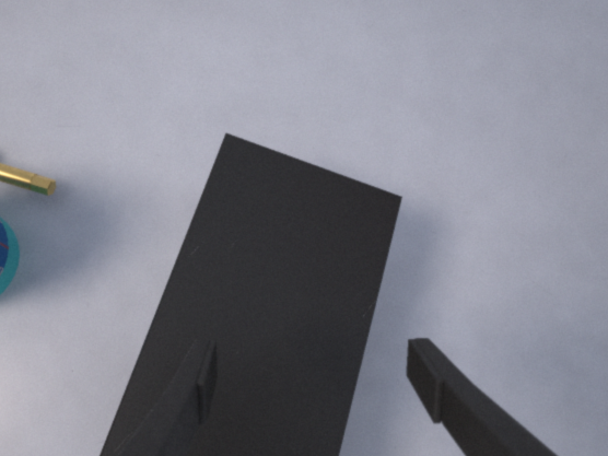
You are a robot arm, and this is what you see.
How much is the distance from point (80, 68) to the box located at (271, 322)? (in centimetres) Digits only.
=> 20.4
What's the distance from my viewpoint to the box located at (271, 322)? (in centimetres) Digits only.
=> 17.7
Who's closer to the camera, point (121, 3) or point (60, 177)?
=> point (60, 177)
I'd like the distance from the camera to point (132, 431). (in centimetres) Digits only.
=> 15.5
From the camera's point of view, which is nearer: point (393, 214) or point (80, 68)?
=> point (393, 214)
Need depth of point (362, 369) from the camera. (in centimetres) Digits only.
=> 25.6
Say the depth of point (489, 337). (in centimetres) Digits only.
=> 27.9
Determine the distance from point (121, 3) to point (132, 431). (in centimetres) Digits only.
=> 26.0
